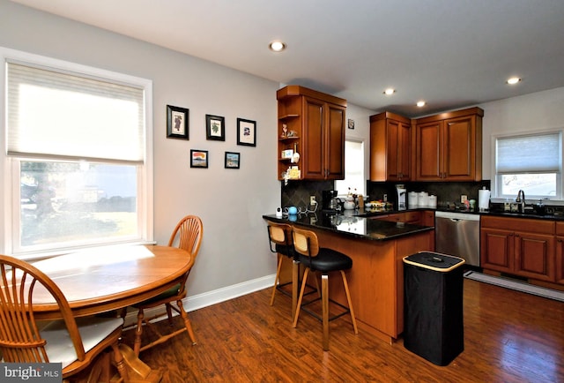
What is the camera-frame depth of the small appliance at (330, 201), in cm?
386.5
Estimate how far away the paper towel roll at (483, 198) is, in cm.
393.6
